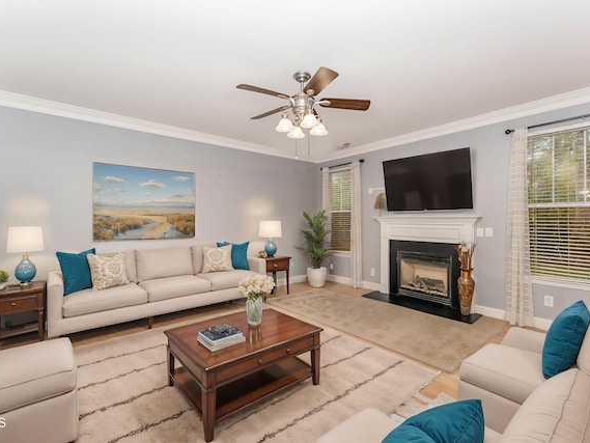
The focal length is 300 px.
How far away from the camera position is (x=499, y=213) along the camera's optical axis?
389cm

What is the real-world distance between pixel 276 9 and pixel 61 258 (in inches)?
134

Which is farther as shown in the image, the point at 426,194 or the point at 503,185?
the point at 426,194

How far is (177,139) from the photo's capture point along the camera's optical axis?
468 cm

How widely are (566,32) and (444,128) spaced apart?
2.17 metres

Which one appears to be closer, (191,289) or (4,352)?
(4,352)

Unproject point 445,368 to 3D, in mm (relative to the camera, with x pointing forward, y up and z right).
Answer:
(2590, -1284, 1316)

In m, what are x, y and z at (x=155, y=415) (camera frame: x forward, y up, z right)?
(2.06, -1.31, -0.94)

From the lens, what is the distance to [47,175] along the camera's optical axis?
145 inches

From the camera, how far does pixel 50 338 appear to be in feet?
10.8

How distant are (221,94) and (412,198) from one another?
320 cm

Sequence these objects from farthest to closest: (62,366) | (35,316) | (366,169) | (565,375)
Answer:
(366,169) > (35,316) > (62,366) > (565,375)

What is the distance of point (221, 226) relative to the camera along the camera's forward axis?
514 cm

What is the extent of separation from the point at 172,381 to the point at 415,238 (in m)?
3.86

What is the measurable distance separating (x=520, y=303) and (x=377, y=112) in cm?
295

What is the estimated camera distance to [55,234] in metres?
3.74

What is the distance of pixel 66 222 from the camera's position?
3812mm

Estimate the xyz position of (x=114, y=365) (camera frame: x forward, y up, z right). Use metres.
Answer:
(2.75, -1.29, -1.61)

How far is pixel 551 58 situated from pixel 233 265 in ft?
14.6

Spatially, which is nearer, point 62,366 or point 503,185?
point 62,366

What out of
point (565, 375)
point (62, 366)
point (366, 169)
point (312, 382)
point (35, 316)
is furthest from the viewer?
point (366, 169)

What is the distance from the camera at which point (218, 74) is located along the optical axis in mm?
2875

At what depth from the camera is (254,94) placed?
10.8 ft
